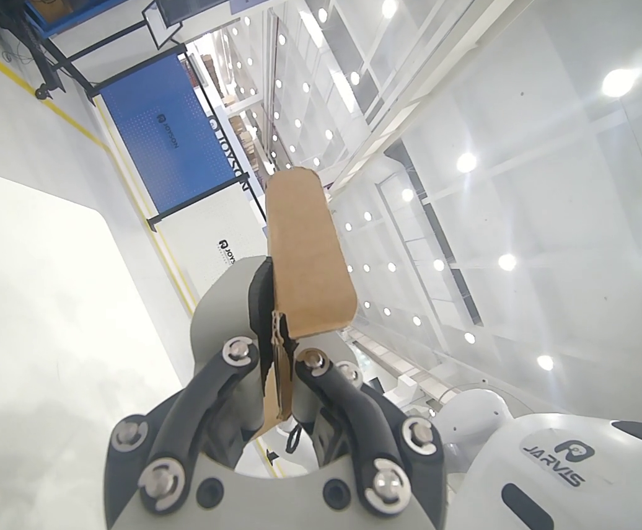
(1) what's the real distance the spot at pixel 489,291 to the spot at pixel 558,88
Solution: 299 centimetres
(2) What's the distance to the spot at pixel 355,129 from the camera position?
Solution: 549 centimetres
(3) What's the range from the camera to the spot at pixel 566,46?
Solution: 311 centimetres
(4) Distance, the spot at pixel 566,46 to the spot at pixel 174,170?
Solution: 411 centimetres
